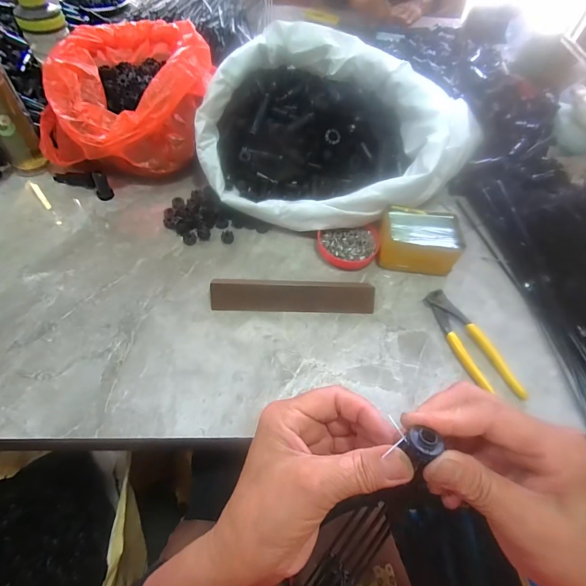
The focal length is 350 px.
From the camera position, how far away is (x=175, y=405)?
0.393 m

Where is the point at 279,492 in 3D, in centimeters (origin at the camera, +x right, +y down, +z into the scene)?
(-0.7, 11.0, 19.3)

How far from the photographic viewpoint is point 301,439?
22.3 centimetres

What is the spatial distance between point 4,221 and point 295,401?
21.80 inches

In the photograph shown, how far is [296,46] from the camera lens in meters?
0.524

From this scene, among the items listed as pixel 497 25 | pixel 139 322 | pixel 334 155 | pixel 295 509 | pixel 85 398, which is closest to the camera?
pixel 295 509

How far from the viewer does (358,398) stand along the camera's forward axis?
228 millimetres

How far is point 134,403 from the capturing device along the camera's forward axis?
39.2 cm

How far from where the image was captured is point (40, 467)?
24.39 inches

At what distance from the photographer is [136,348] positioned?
1.409ft

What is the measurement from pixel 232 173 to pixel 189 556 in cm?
49.3

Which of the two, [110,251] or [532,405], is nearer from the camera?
[532,405]

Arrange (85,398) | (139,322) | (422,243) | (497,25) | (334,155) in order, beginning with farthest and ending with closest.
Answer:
(497,25) → (334,155) → (422,243) → (139,322) → (85,398)

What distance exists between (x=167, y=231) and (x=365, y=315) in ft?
1.045

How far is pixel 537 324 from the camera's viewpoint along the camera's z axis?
480mm

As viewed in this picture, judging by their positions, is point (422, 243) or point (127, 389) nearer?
point (127, 389)

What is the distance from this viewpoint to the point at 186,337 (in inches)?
17.37

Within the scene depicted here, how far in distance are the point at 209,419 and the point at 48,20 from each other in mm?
692

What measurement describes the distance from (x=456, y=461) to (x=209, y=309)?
0.348 meters

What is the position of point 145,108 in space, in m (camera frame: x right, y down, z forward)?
(-0.209, -0.262, 0.496)

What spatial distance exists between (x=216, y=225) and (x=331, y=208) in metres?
0.179

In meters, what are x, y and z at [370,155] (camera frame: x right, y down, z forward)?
(0.119, -0.210, 0.534)

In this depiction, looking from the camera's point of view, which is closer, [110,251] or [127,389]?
[127,389]
